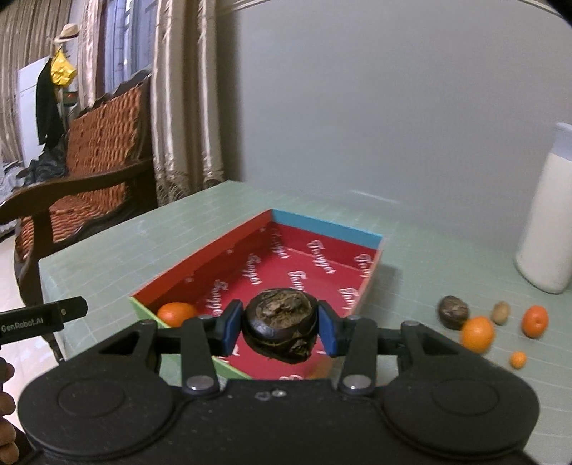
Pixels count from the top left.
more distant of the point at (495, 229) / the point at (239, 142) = point at (239, 142)
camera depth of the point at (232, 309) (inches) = 5
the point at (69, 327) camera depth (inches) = 9
